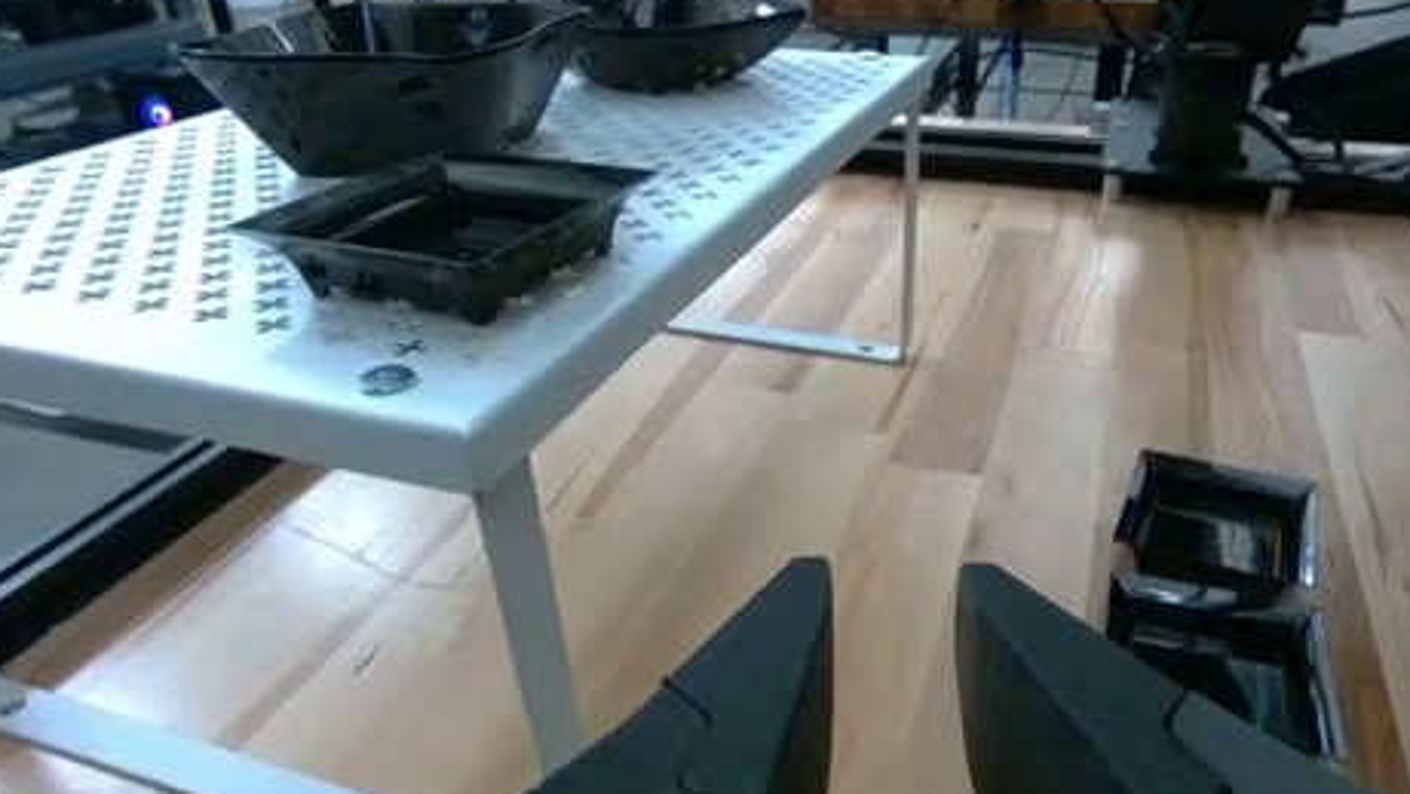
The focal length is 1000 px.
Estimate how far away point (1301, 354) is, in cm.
47.8
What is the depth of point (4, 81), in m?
2.897
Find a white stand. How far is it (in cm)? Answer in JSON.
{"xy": [111, 252], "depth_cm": 22.7}
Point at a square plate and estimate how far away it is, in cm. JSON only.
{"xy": [449, 213], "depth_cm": 23.4}
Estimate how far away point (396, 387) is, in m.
0.169
